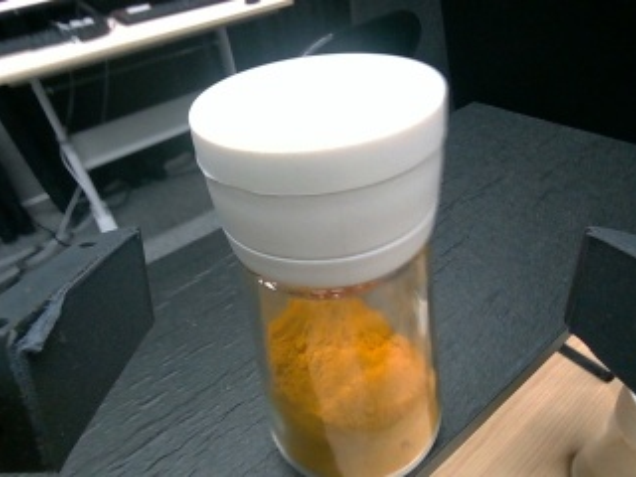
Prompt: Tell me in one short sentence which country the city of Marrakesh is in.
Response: Marrakesh is in Morocco.

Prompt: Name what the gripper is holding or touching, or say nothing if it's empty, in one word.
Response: Nothing

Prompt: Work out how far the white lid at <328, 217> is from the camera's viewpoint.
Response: 9.7 centimetres

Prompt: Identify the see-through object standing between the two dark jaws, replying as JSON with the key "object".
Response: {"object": "jar"}

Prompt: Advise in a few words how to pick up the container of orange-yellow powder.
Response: Grip gently, keep it upright.

